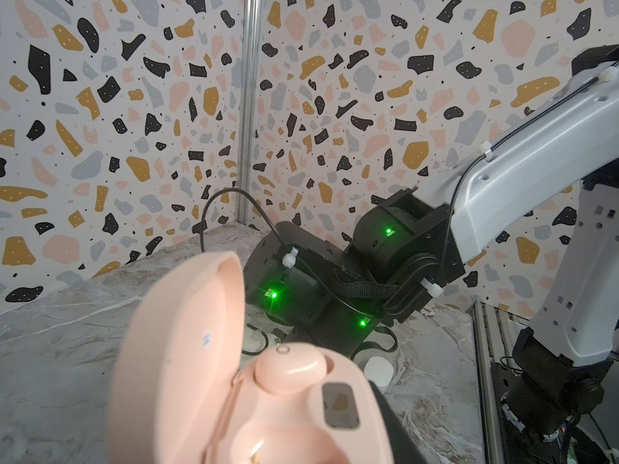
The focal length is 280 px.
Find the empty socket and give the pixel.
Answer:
(281, 449)

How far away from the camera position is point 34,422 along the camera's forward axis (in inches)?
11.56

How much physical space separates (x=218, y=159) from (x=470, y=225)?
72.2 centimetres

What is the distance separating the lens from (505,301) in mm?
692

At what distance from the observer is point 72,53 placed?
43.8 cm

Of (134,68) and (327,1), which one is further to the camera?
(327,1)

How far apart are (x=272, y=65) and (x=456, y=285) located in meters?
0.744

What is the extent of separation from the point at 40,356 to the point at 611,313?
2.370ft

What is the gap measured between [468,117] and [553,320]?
448 millimetres

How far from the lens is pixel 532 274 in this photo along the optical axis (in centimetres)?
65.5

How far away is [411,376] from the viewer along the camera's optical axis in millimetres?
459

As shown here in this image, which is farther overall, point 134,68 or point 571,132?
point 134,68

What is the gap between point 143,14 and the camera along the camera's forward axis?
0.516 metres

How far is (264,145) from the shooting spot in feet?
2.814

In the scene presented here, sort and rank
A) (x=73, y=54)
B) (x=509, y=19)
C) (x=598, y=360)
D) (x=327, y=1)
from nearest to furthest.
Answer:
1. (x=598, y=360)
2. (x=73, y=54)
3. (x=509, y=19)
4. (x=327, y=1)

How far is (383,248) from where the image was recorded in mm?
227

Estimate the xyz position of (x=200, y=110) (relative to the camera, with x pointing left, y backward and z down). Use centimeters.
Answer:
(27.7, -69.3, -28.4)

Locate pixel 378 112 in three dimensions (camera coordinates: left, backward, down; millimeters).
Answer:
(-170, -708, -277)
